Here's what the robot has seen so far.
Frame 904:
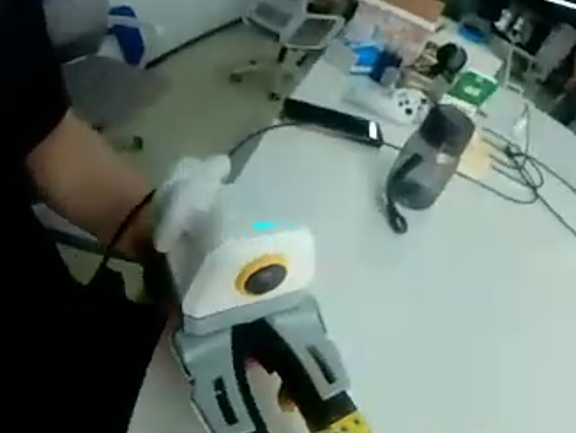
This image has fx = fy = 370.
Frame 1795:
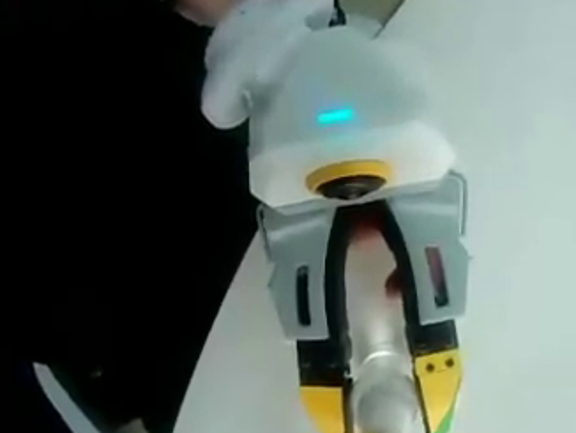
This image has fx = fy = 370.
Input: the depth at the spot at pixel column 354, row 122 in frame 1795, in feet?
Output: 0.3 feet
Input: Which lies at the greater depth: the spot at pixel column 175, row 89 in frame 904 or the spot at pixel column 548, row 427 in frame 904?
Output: the spot at pixel column 175, row 89 in frame 904
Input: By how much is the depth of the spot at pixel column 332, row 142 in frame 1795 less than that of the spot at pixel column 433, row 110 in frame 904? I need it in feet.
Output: 1.0 feet
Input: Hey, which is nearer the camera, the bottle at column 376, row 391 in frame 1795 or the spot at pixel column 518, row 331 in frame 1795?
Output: the bottle at column 376, row 391 in frame 1795
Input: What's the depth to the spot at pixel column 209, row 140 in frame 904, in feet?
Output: 6.1 feet
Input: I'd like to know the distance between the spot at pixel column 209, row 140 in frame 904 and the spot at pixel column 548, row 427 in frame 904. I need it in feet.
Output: 6.0 feet
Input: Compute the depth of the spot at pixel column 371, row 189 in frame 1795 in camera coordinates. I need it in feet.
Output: 0.4 feet
